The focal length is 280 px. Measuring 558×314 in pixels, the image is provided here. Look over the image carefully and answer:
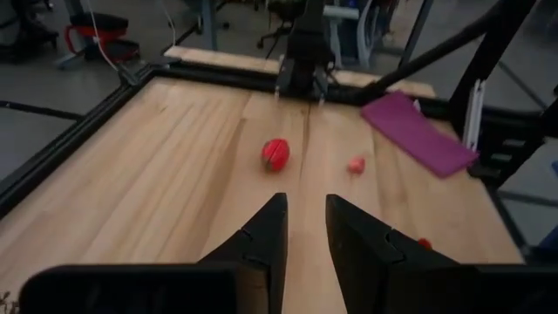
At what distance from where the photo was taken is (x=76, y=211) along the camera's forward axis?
39.7cm

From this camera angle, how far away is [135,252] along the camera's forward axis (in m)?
0.359

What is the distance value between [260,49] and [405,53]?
163.9 cm

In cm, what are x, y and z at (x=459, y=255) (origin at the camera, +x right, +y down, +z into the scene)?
(25.4, 13.6, 39.7)

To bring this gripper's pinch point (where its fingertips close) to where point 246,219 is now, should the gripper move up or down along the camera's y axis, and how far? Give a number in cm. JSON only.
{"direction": "down", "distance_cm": 6.7}

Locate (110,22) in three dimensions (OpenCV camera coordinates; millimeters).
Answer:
(-1727, -1395, 2824)

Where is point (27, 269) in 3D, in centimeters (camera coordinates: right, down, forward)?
(-29.9, 13.0, 33.0)

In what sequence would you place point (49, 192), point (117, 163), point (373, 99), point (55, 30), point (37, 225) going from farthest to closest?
point (55, 30) → point (373, 99) → point (117, 163) → point (49, 192) → point (37, 225)

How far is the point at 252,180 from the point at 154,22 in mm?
3858

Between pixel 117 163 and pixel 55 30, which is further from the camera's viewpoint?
pixel 55 30

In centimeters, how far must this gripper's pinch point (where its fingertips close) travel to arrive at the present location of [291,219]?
31.8

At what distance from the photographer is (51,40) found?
2831mm

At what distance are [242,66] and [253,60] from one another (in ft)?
0.199

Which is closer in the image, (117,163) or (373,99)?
(117,163)

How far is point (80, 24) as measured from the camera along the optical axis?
270.3 cm

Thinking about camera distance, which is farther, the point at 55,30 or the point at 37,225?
the point at 55,30

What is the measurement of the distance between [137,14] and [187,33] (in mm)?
925

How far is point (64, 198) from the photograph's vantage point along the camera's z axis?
0.412 metres

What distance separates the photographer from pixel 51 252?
34.8 cm

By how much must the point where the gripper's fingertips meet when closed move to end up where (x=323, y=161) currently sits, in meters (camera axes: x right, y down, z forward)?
(0.068, -0.016, 0.416)

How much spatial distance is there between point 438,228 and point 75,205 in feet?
1.774

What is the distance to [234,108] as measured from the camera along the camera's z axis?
634 millimetres

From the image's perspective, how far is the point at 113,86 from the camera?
246.3 cm

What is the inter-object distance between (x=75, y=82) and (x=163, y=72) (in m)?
2.346

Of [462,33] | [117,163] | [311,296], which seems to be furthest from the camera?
[462,33]

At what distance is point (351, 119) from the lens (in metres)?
0.638

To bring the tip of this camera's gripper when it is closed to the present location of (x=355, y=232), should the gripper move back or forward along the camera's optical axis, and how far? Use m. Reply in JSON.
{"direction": "back", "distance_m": 0.035}
